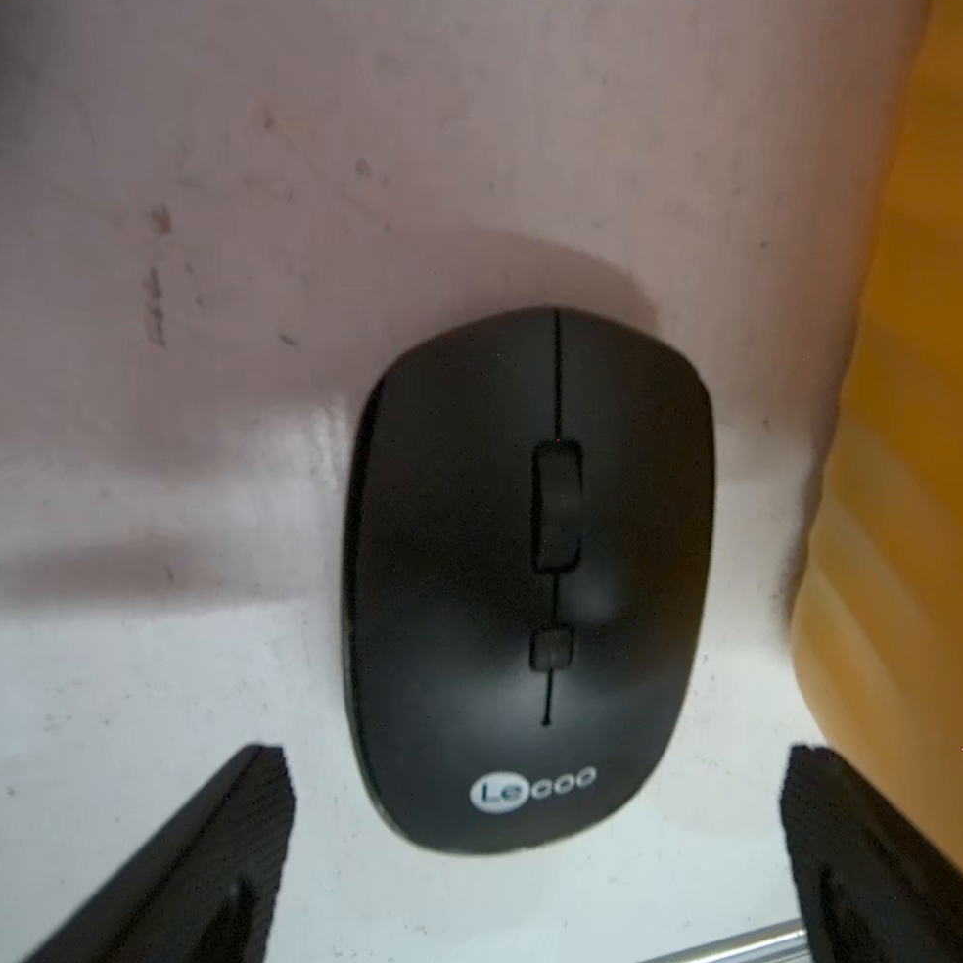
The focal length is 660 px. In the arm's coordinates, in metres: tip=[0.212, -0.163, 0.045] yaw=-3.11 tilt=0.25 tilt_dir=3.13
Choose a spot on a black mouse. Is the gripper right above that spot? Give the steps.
Black mouse: pixel (531, 462)
Spot straight below the gripper: (522, 754)
Gap right in the picture ≈ 0.004 m
Gap up in the picture ≈ 0.042 m
Picture right, in the arm's axes = (cos(yaw), sin(yaw)) = (cos(-3.11), sin(-3.11)) = (-1.000, -0.032)
Picture up, in the arm's axes = (-sin(yaw), cos(yaw)) = (0.032, -1.000)
Move = gap right * picture right + gap up * picture up = 0.004 * (-1.000, -0.032) + 0.042 * (0.032, -1.000) = (-0.003, -0.042) m
Goal = tip + move = (0.212, -0.163) + (-0.003, -0.042) = (0.209, -0.205) m
Distance to move = sqrt((-0.003)^2 + (-0.042)^2) = 0.042 m
Lined up (within 0.02 m)? 0.042 >= 0.02, so no
